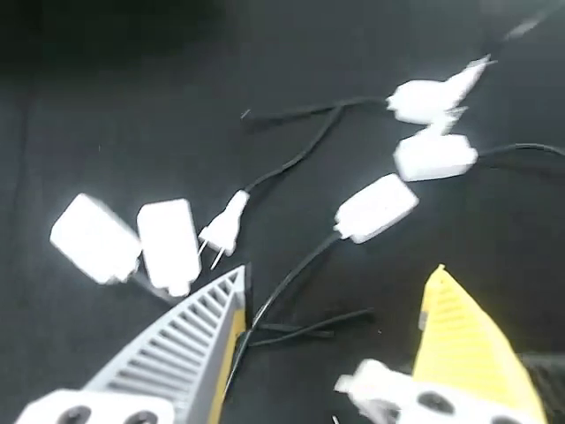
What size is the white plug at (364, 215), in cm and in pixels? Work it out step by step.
Physical size ≈ 5.9 cm
Edges: (340, 231), (407, 187)
Size in pixels = √((407 - 340)² + (231 - 187)²) = 80 px
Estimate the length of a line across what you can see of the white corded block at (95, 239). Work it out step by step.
Physical size ≈ 5.7 cm
Edges: (64, 211), (131, 272)
Size in pixels = √((131 - 64)² + (272 - 211)²) = 91 px
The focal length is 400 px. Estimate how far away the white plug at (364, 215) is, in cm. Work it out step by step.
Distance = focal length × physical size / size in pixels = 400 × 5.9 / 80 = 29.5 cm
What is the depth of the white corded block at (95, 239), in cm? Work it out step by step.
Distance = focal length × physical size / size in pixels = 400 × 5.7 / 91 = 25.1 cm
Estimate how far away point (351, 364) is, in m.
0.242
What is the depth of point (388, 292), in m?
0.266
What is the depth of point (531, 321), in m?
0.268
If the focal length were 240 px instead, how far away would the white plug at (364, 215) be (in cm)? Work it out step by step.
Distance = focal length × physical size / size in pixels = 240 × 5.9 / 80 = 17.7 cm
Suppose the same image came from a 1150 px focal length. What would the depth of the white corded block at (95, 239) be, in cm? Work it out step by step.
Distance = focal length × physical size / size in pixels = 1150 × 5.7 / 91 = 72.0 cm
